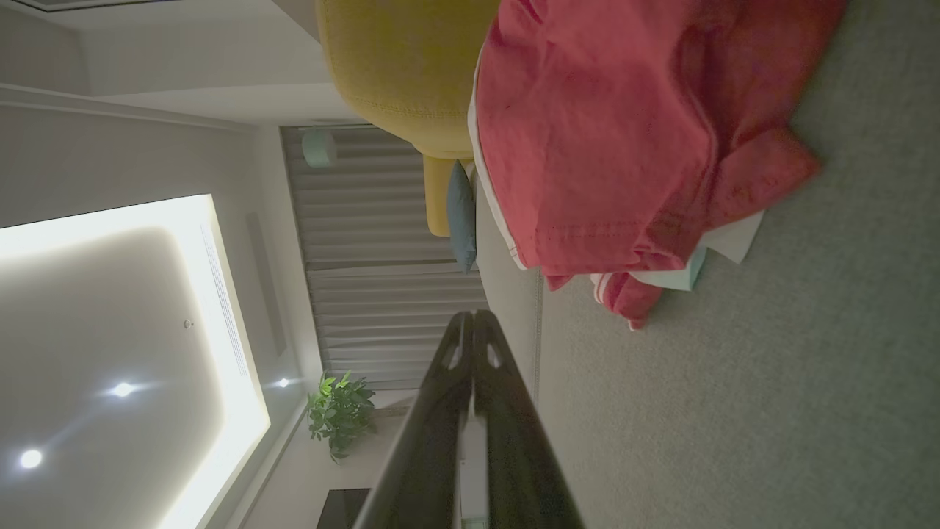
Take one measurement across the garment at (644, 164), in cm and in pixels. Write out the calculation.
True span ≈ 16.1 cm
Endpoints: (484, 164), (817, 164)
Apparent span = 817 - 484 = 333 px
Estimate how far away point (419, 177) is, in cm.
376.2
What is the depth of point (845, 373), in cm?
10.6
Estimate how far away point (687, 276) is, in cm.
16.2
